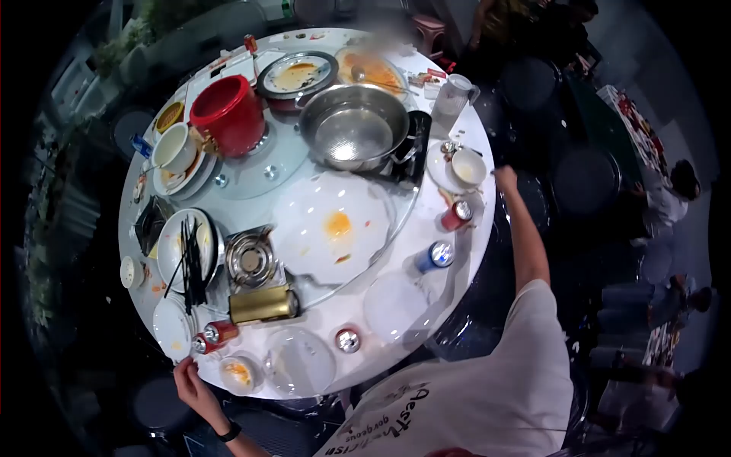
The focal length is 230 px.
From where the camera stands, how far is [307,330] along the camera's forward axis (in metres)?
0.600

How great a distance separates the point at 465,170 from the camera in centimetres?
70.3

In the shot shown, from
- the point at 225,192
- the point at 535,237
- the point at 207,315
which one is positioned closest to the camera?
the point at 535,237

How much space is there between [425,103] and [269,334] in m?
0.987

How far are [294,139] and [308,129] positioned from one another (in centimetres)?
19.6

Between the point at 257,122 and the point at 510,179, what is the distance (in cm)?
76.1

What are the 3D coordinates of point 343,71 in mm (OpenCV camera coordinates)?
(-116, -680, 794)

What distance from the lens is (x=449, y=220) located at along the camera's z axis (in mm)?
682

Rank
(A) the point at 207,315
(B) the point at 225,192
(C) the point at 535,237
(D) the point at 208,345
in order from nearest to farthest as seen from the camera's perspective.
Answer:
(C) the point at 535,237 → (D) the point at 208,345 → (A) the point at 207,315 → (B) the point at 225,192

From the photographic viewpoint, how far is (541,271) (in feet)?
1.082

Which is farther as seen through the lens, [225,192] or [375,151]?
[225,192]

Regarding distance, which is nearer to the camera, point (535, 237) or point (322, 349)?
point (535, 237)

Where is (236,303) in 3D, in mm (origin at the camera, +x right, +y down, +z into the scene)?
(-349, 177, 513)

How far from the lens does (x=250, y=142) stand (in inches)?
27.63

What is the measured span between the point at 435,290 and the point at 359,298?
218 millimetres

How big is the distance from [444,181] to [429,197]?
8.2cm

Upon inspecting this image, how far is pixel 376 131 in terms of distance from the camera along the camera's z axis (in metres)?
0.615

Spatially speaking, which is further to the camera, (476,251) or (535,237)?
(476,251)

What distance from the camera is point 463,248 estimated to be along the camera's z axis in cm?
67.4

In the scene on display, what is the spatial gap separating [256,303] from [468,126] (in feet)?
3.091

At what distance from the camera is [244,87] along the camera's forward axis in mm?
503

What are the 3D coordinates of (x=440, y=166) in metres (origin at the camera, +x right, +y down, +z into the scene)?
(0.231, -0.228, 0.729)

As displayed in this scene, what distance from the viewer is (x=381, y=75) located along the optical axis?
79.2 cm
